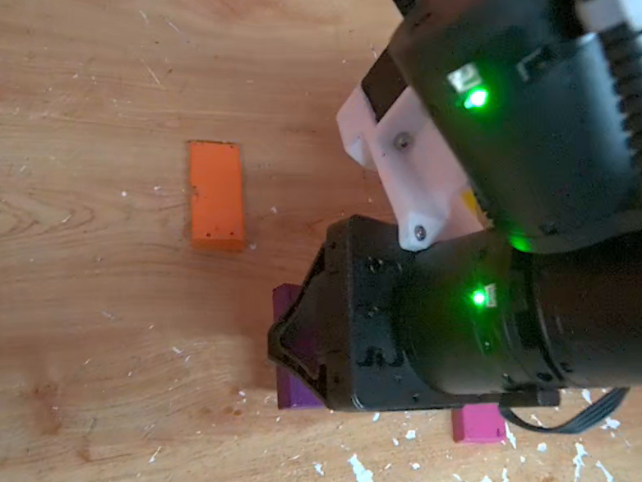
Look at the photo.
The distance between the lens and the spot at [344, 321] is 20.2 centimetres.
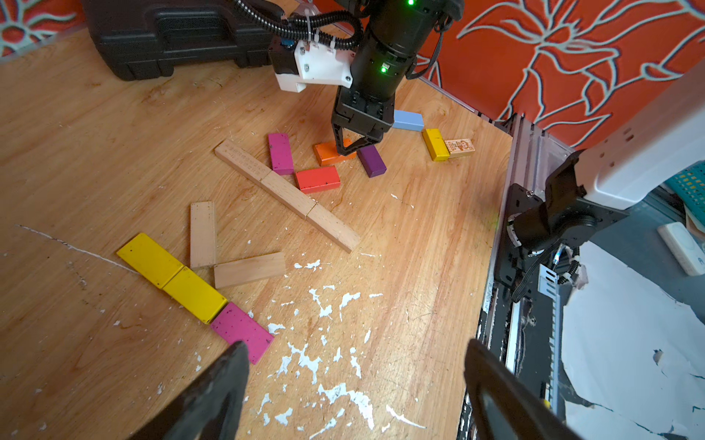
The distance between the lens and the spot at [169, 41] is 34.8 centimetres.
